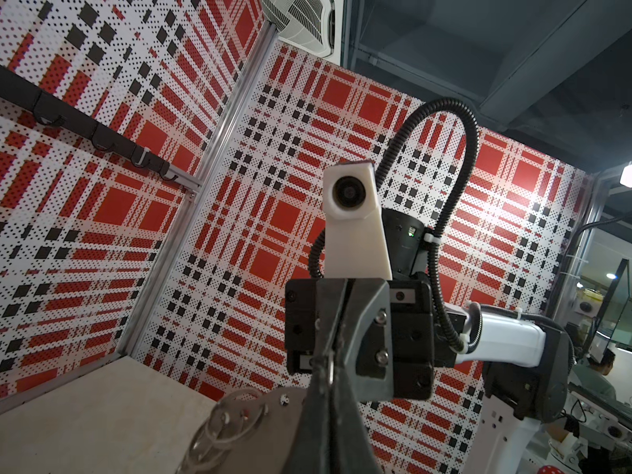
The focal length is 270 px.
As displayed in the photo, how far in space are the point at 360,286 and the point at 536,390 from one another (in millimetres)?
382

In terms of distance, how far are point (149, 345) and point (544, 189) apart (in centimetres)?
119.1

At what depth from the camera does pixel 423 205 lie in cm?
74.2

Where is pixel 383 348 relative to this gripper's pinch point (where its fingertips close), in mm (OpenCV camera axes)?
(35, 10, 58)

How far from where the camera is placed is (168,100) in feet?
1.88

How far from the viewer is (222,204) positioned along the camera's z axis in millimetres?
784

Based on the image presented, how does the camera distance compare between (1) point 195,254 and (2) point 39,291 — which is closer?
(2) point 39,291

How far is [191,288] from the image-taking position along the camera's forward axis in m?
0.78

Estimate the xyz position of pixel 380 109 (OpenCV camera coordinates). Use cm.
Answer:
(19.0, -34.8, 76.7)

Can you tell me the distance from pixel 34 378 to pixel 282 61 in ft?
2.97

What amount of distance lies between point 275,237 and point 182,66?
0.42 metres

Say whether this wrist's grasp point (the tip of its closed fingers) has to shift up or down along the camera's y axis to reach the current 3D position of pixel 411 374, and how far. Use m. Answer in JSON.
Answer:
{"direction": "down", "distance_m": 0.028}

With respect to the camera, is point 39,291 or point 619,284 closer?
point 39,291

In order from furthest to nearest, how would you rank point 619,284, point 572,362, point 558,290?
point 558,290, point 619,284, point 572,362

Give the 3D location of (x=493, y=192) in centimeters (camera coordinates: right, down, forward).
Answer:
(50.6, -12.0, 73.2)

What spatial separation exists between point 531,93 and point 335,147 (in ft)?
8.26

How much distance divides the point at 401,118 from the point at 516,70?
2.22 meters

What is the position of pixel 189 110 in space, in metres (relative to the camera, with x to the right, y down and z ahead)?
(-0.294, -0.277, 0.637)

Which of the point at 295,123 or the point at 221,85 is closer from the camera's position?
the point at 221,85

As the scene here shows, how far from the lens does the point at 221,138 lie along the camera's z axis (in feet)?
2.53

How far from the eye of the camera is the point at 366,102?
77.1 centimetres

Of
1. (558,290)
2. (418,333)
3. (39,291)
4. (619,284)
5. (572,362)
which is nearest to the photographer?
(418,333)

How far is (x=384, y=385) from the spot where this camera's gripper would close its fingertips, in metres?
0.07

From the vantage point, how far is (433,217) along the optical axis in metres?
0.74

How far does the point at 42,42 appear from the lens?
1.170ft

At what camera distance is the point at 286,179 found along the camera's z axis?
77.6cm

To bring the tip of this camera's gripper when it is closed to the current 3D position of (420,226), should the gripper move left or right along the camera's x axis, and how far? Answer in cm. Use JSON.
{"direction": "right", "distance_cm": 9.4}
